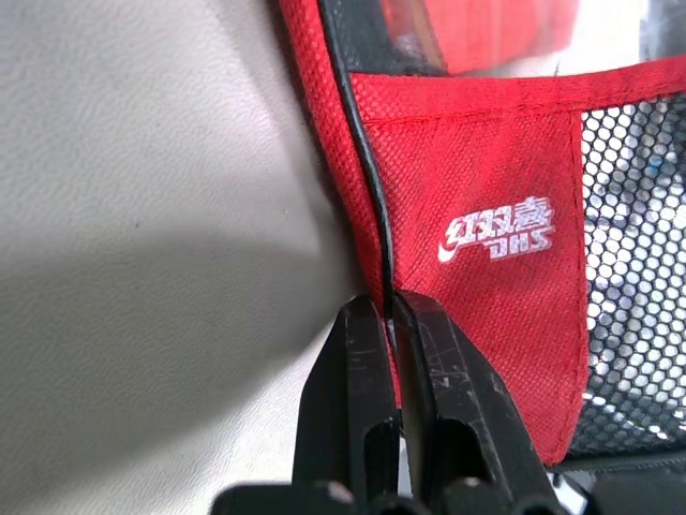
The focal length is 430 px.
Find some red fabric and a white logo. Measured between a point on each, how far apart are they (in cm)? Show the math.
Red fabric: pixel (463, 145), depth ≈ 10.4 cm
White logo: pixel (516, 230), depth ≈ 11.7 cm
Difference across the image ≈ 2.7 cm
Depth difference = 11.7 − 10.4 = 1.3 cm
Total distance = √(difference across the image² + depth difference²) = √(2.7² + 1.3²) = 3.0 cm
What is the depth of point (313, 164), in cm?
9.7
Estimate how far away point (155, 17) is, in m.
0.067
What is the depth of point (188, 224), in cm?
7.7
